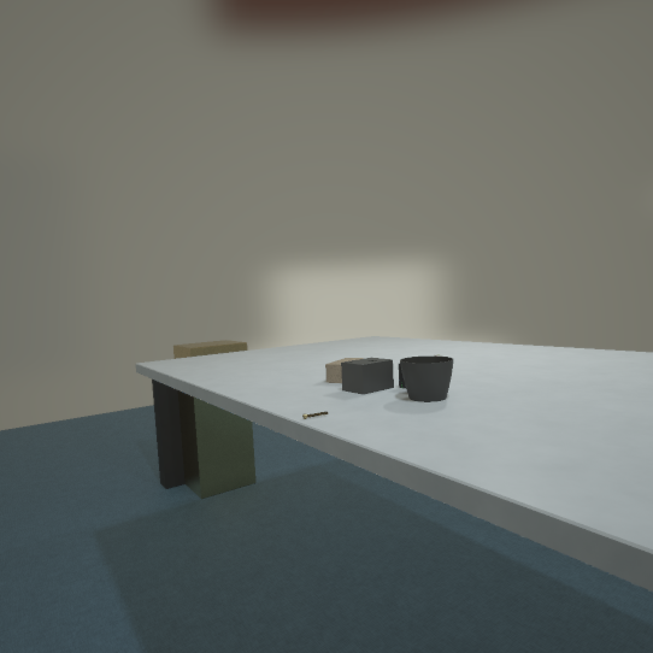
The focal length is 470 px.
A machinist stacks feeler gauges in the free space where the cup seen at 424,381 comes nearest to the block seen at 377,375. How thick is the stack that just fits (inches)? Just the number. 2.5
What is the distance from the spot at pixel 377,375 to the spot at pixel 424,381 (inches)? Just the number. 5.1
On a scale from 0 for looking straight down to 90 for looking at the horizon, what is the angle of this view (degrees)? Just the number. 87
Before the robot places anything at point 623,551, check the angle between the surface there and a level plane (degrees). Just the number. 90
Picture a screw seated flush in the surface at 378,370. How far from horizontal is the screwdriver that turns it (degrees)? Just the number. 0
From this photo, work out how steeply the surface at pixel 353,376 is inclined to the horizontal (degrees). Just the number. 90
